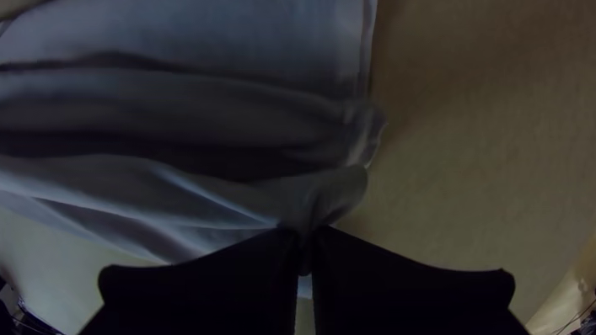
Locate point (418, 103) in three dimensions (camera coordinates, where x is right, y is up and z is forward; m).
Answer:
(0.064, 0.034, 0.143)

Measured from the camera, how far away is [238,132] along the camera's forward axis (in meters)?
0.127

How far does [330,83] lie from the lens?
0.120m

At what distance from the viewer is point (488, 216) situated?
0.179 m

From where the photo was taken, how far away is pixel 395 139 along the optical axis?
15.3 cm

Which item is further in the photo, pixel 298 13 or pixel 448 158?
pixel 448 158

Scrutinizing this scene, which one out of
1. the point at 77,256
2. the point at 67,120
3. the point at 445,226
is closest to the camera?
the point at 67,120

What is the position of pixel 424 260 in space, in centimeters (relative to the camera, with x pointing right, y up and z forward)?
(9.5, -7.2, 19.8)

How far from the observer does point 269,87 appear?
4.71 inches

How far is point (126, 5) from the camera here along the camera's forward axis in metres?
0.099

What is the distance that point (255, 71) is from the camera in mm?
118

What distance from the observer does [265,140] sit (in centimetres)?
12.9

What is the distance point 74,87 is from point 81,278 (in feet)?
0.786

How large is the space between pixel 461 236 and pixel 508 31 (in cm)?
14.7

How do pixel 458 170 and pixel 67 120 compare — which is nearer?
pixel 67 120

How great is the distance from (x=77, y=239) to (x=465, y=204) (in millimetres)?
328

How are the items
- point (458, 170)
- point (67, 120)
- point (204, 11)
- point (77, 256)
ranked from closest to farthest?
point (204, 11) → point (67, 120) → point (458, 170) → point (77, 256)

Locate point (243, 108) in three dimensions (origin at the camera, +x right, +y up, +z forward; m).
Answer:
(-0.024, 0.026, 0.122)

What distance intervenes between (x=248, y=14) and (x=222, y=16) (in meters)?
0.011

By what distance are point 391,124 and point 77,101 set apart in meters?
0.173

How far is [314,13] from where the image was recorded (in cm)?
10.3

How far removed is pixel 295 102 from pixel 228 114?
3.0 centimetres

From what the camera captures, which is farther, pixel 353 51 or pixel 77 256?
pixel 77 256
